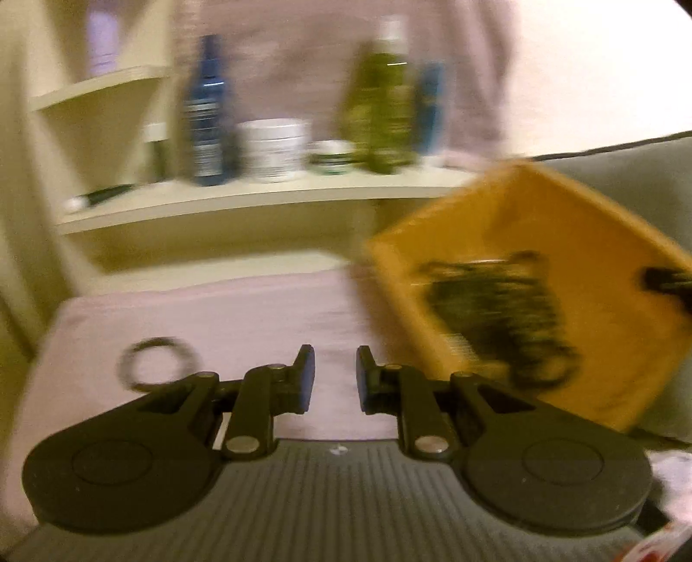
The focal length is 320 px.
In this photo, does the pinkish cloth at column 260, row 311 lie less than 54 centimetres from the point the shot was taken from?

Yes.

